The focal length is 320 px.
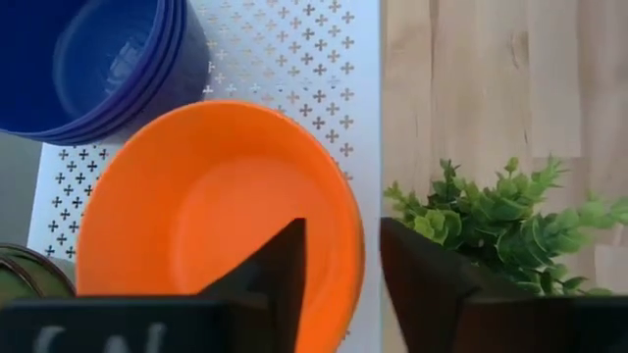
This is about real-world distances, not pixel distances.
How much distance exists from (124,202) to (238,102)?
7.1 centimetres

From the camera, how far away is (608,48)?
0.997 ft

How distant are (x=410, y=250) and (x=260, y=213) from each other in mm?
106

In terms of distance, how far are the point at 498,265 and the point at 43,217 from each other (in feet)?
0.914

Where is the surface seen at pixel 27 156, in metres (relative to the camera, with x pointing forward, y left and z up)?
(0.254, 0.233, 0.019)

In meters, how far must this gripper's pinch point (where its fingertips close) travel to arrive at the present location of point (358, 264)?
0.012

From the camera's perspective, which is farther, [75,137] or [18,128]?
[18,128]

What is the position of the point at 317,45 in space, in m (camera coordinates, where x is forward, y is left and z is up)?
(0.188, 0.000, 0.080)

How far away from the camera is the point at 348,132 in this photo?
17.5 centimetres

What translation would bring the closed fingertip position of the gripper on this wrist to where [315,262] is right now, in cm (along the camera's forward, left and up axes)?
(4.7, 1.1, -2.2)

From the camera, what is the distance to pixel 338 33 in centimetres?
18.5

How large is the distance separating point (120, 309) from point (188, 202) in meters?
0.141

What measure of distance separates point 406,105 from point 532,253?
20.6 centimetres

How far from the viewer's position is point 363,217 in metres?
0.167

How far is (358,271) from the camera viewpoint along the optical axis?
0.111 metres

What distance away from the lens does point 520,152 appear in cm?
30.4

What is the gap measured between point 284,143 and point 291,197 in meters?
0.034

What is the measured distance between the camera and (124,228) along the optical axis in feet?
0.475

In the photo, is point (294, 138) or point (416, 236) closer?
point (416, 236)

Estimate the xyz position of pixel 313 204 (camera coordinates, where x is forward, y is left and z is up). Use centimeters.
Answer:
(16.2, 0.2, -1.3)

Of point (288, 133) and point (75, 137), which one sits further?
point (75, 137)

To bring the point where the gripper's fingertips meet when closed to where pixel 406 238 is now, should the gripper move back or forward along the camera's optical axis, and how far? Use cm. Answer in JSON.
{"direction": "back", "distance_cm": 2.4}

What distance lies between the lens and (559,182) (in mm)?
294

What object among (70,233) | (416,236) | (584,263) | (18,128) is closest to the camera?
(416,236)

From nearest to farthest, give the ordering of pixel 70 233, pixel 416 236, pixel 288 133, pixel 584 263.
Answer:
pixel 416 236 < pixel 288 133 < pixel 70 233 < pixel 584 263

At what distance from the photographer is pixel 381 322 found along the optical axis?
0.161 m

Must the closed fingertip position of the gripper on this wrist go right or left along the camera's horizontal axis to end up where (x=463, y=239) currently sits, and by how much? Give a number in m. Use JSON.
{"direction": "right", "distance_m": 0.073}
